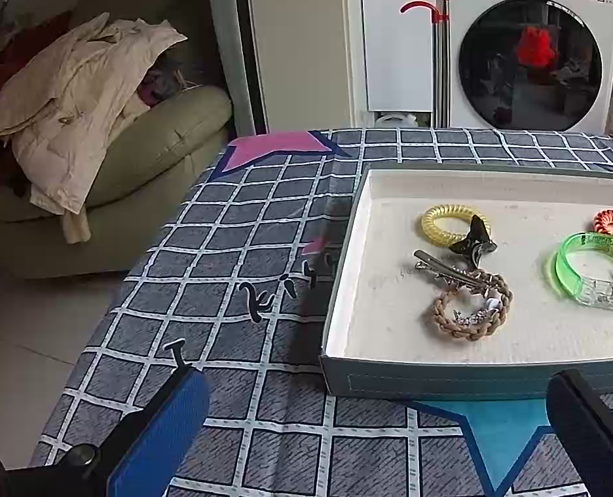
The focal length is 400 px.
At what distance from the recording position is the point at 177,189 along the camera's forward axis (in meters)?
0.949

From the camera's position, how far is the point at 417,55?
1189 millimetres

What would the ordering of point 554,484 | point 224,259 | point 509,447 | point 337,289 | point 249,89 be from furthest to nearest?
point 249,89
point 224,259
point 337,289
point 509,447
point 554,484

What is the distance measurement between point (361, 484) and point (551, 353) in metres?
0.130

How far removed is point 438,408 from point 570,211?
0.753ft

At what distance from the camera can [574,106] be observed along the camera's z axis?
3.514 ft

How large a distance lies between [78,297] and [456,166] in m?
1.294

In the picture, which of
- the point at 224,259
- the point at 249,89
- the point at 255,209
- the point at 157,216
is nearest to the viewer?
the point at 224,259

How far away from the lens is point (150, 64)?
997mm

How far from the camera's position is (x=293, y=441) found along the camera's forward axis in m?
0.188

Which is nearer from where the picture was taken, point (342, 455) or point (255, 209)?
point (342, 455)

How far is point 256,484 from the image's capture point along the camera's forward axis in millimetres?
172

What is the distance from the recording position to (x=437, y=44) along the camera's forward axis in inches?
37.93

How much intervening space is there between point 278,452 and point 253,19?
1.066 meters

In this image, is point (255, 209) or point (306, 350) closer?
point (306, 350)

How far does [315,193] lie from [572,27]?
1161 mm

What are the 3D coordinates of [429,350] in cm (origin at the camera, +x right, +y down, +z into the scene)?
(6.9, 5.9, 21.7)

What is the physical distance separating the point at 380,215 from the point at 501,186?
0.111m

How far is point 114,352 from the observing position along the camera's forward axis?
26.1 cm

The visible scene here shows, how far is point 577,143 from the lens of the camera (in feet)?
1.359

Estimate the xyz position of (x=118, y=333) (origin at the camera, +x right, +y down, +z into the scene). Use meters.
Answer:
(-0.142, 0.061, 0.274)

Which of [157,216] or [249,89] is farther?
[249,89]

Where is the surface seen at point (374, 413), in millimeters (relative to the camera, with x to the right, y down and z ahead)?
(33, 86, 195)
